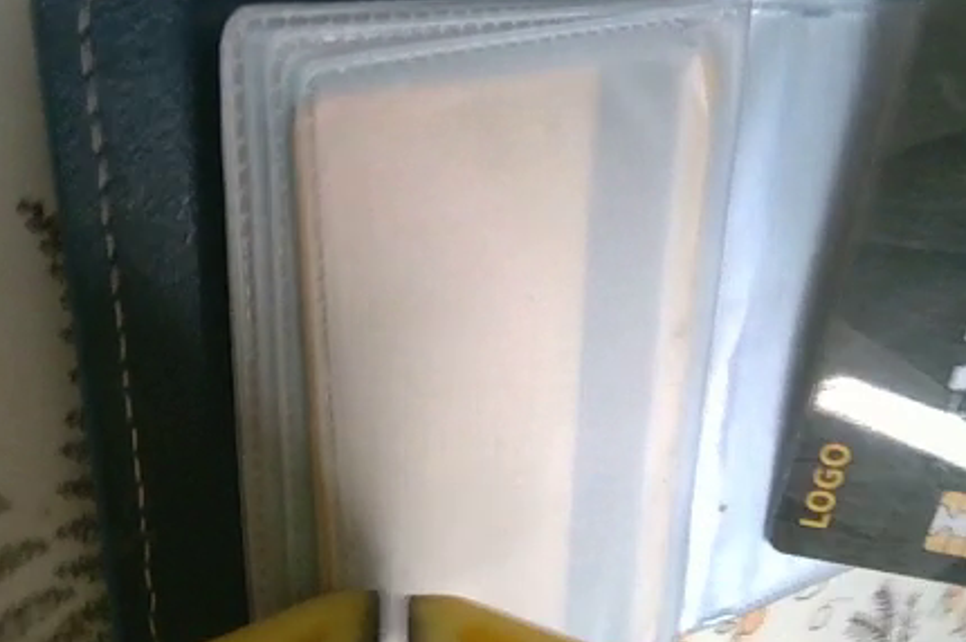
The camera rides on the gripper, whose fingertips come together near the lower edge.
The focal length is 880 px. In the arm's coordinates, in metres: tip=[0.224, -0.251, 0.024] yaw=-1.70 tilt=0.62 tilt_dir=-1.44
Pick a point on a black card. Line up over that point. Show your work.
Black card: at (964, 423)
Spot straight below the gripper: (334, 580)
Offset right in the image ≈ 0.090 m
Offset up in the image ≈ 0.007 m
Image right, in the arm's axes = (cos(yaw), sin(yaw)) = (cos(-1.70), sin(-1.70)) = (-0.129, -0.992)
Image up, in the arm's axes = (-sin(yaw), cos(yaw)) = (0.992, -0.129)
Move = offset right × image right + offset up × image up = 0.090 × (-0.129, -0.992) + 0.007 × (0.992, -0.129) = (-0.005, -0.090) m
Goal = tip + move = (0.224, -0.251) + (-0.005, -0.090) = (0.219, -0.341) m
Length of the move = √((-0.005)² + (-0.090)²) = 0.090 m
Lined up before moving (within 0.02 m)? 0.090 ≥ 0.02, so no
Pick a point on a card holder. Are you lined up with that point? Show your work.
Card holder: at (133, 223)
Spot straight below the gripper: (334, 580)
Offset right in the image ≈ -0.021 m
Offset up in the image ≈ 0.048 m
Image right, in the arm's axes = (cos(yaw), sin(yaw)) = (cos(-1.70), sin(-1.70)) = (-0.129, -0.992)
Image up, in the arm's axes = (-sin(yaw), cos(yaw)) = (0.992, -0.129)
Move = offset right × image right + offset up × image up = -0.021 × (-0.129, -0.992) + 0.048 × (0.992, -0.129) = (0.050, 0.015) m
Goal = tip + move = (0.224, -0.251) + (0.050, 0.015) = (0.274, -0.236) m
Length of the move = √(0.050² + 0.015²) = 0.052 m
Lined up (within 0.02 m)? 0.052 ≥ 0.02, so no
